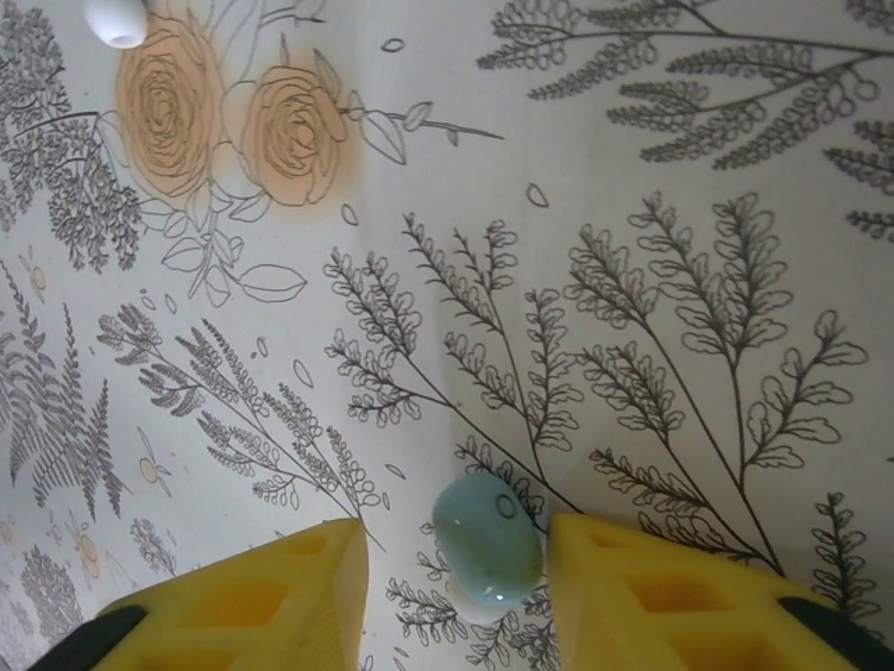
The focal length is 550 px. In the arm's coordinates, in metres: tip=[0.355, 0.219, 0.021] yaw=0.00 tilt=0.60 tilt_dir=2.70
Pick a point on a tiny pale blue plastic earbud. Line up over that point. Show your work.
Tiny pale blue plastic earbud: at (485, 534)
Spot straight below the gripper: (458, 543)
Error right in the picture ≈ 0.005 m
Error up in the picture ≈ 0.003 m
Picture right, in the arm's axes = (cos(yaw), sin(yaw)) = (cos(0.00), sin(0.00)) = (1.000, 0.000)
Picture up, in the arm's axes = (-sin(yaw), cos(yaw)) = (0.000, 1.000)
Move = error right * picture right + error up * picture up = 0.005 * (1.000, 0.000) + 0.003 * (0.000, 1.000) = (0.005, 0.003) m
Target = tip + move = (0.355, 0.219) + (0.005, 0.003) = (0.360, 0.222) m
Distance to move = sqrt(0.005^2 + 0.003^2) = 0.006 m
Lined up already (within 0.02 m)? 0.006 < 0.02, so yes
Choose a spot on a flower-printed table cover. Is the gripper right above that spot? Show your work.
Flower-printed table cover: at (342, 255)
Spot straight below the gripper: (458, 543)
Error right in the picture ≈ -0.030 m
Error up in the picture ≈ 0.048 m
Picture right, in the arm's axes = (cos(yaw), sin(yaw)) = (cos(0.00), sin(0.00)) = (1.000, 0.000)
Picture up, in the arm's axes = (-sin(yaw), cos(yaw)) = (0.000, 1.000)
Move = error right * picture right + error up * picture up = -0.030 * (1.000, 0.000) + 0.048 * (0.000, 1.000) = (-0.030, 0.048) m
Target = tip + move = (0.355, 0.219) + (-0.030, 0.048) = (0.325, 0.267) m
Distance to move = sqrt((-0.030)^2 + 0.048^2) = 0.057 m
Lined up (within 0.02 m)? 0.057 >= 0.02, so no
